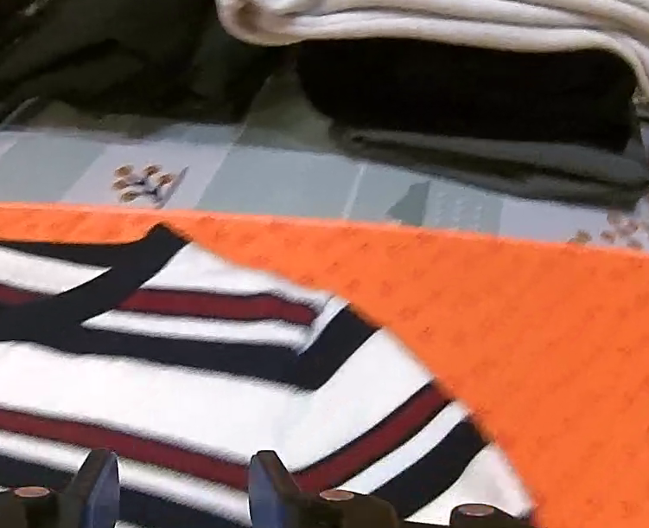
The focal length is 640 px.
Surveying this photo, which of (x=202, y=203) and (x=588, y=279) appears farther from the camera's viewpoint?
(x=202, y=203)

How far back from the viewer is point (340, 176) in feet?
1.405

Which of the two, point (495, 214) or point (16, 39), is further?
point (16, 39)

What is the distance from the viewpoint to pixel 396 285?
353 millimetres

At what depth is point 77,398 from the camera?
0.294 m

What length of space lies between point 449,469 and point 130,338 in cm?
17.2

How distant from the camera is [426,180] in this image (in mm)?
421

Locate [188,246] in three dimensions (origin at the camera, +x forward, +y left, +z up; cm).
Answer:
(35.5, 7.5, 1.0)

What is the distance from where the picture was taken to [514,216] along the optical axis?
393 millimetres

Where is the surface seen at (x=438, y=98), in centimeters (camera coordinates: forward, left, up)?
(39.2, -7.4, 10.3)

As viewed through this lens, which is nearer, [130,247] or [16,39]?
[130,247]

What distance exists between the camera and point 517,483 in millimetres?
244

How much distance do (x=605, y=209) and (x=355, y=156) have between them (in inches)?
6.85

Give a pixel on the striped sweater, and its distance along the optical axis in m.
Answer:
[47, 389], 0.299 m

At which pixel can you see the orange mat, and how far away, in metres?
(531, 285), 0.350 metres

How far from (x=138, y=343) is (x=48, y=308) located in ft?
0.207

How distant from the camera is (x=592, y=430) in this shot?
0.929 ft

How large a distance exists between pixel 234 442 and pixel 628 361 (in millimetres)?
206

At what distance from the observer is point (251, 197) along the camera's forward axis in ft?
1.360
